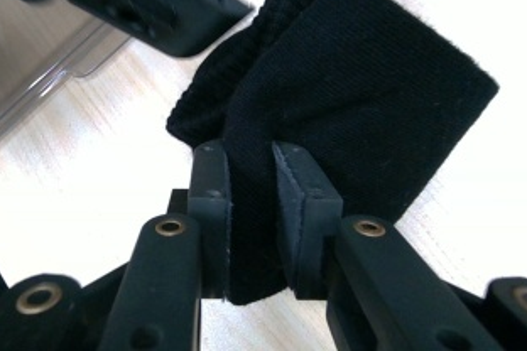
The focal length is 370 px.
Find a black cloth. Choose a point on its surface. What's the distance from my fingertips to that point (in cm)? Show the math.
Where the fingertips would meet: pixel (244, 169), depth ≈ 11.2 cm
Black cloth: pixel (338, 80), depth ≈ 8.9 cm
Ahead = object depth - fingertip depth = 8.9 - 11.2 = -2.3 cm
Right of the fingertips ≈ 2.1 cm
Down from the fingertips ≈ -2.3 cm
Distance = sqrt(ahead^2 + right^2 + down^2) = sqrt((-2.3)^2 + 2.1^2 + (-2.3)^2) = 3.9 cm
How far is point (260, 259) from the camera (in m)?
0.094
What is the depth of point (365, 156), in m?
0.092
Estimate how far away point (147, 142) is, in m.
0.153
